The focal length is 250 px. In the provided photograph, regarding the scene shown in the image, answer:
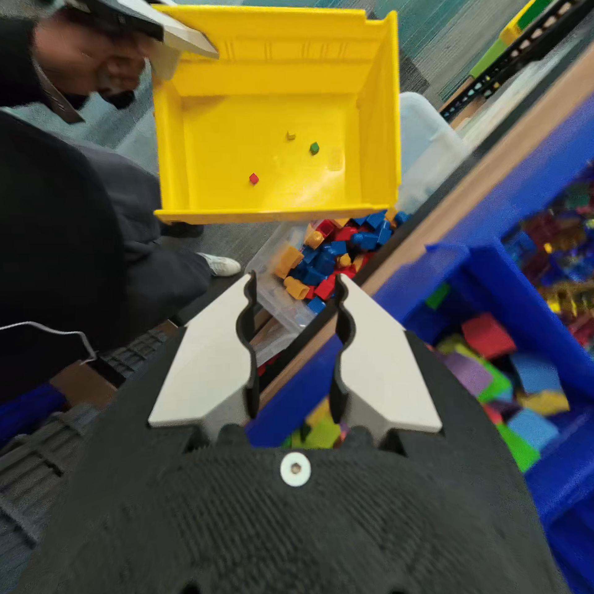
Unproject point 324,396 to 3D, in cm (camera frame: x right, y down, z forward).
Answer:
(1.9, 7.0, 17.6)

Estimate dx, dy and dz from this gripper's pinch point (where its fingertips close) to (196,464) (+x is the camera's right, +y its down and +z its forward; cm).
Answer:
(-2.0, 4.8, -10.2)

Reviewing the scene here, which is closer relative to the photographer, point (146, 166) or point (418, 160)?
point (418, 160)

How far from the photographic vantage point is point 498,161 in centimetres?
25.8

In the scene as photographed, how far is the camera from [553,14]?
21.85 inches

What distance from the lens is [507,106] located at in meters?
0.492

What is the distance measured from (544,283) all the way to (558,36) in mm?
604

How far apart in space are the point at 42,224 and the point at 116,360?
0.835 m

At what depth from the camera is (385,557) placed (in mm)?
40

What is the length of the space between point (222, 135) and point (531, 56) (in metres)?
0.681

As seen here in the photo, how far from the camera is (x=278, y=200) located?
37.8 cm

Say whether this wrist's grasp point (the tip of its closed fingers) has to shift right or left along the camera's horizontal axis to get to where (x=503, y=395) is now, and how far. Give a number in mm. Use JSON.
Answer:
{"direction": "right", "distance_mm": 196}

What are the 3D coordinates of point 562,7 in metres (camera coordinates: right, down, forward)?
(0.574, -0.625, 0.539)

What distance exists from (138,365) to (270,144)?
1.001 m

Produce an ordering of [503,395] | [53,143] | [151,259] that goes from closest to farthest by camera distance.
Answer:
[503,395]
[53,143]
[151,259]

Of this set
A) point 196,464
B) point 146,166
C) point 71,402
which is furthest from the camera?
point 146,166

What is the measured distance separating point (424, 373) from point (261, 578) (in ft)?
0.198

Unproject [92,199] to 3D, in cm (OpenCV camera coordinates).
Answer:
(-30.0, -14.3, 36.5)

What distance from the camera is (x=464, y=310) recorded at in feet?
0.765

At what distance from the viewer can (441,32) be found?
4.176 ft

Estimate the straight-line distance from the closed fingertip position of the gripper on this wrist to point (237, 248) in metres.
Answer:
1.299

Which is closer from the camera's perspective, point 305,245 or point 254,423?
point 254,423

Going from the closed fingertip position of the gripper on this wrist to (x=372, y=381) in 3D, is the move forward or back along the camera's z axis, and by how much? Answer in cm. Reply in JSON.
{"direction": "back", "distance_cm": 8.0}

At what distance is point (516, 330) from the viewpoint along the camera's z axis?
22.5 centimetres

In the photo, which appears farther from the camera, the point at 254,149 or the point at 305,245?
the point at 305,245

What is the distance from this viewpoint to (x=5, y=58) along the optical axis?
0.255 m

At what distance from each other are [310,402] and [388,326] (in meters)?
0.117
